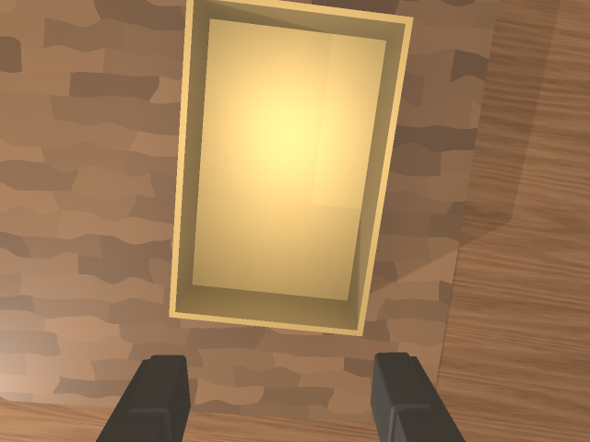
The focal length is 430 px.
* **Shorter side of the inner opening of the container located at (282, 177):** 86 mm
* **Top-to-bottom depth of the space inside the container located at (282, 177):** 36 mm
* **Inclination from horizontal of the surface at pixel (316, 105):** 0 degrees
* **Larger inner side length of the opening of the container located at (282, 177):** 136 mm
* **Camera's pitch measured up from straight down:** 12 degrees
